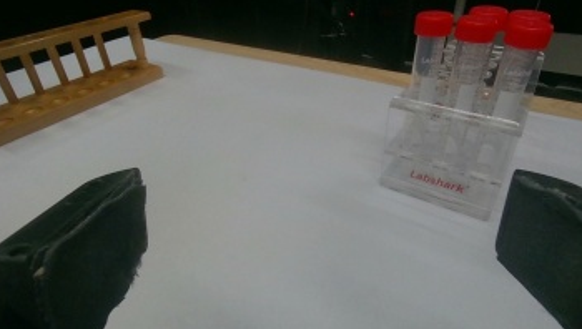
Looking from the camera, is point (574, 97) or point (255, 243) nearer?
point (255, 243)

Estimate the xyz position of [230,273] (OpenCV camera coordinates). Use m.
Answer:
(-0.037, 0.066, 0.219)

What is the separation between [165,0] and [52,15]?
504 millimetres

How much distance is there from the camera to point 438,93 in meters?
0.236

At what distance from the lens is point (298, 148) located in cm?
33.2

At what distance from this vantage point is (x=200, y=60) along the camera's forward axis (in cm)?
54.5

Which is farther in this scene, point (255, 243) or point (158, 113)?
point (158, 113)

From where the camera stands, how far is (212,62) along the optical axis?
539 millimetres

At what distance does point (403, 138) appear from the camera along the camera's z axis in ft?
0.840

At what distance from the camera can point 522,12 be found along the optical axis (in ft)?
0.700

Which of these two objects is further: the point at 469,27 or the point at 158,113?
the point at 158,113

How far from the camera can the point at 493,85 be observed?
0.742 ft

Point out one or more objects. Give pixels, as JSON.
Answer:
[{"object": "clear rack", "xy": [453, 163]}]

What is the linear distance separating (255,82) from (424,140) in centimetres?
27.5

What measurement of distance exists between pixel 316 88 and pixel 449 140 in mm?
229

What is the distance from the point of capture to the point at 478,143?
0.229 m

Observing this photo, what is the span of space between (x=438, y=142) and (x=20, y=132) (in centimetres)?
39.3

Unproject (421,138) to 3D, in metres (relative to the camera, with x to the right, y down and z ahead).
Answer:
(0.089, -0.018, 0.249)
